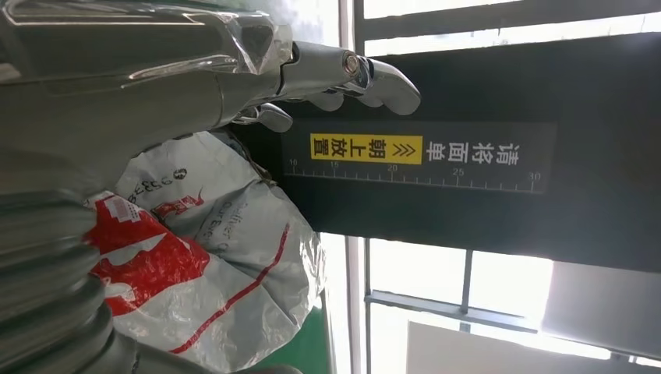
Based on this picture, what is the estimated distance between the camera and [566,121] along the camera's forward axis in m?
0.21

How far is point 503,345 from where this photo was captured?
6.245 ft

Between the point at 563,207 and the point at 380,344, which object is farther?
the point at 380,344

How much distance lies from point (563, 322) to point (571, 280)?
9.63 inches

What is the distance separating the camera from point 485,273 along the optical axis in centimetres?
211.5

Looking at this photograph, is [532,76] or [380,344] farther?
[380,344]

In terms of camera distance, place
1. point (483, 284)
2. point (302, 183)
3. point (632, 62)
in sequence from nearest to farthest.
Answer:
point (632, 62), point (302, 183), point (483, 284)

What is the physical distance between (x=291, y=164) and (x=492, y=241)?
173 millimetres

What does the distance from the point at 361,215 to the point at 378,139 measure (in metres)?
0.07

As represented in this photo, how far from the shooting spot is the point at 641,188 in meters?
0.21

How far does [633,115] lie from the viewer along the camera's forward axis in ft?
0.65

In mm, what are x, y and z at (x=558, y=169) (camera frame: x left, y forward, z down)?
(-150, 220, -14)

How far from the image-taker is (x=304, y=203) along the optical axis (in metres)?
0.30

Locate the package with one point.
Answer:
(210, 256)

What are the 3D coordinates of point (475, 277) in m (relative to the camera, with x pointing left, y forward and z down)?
(-0.923, 2.149, 0.563)

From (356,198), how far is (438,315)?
7.279 feet

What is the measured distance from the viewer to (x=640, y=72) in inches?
7.50

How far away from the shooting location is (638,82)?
192 mm
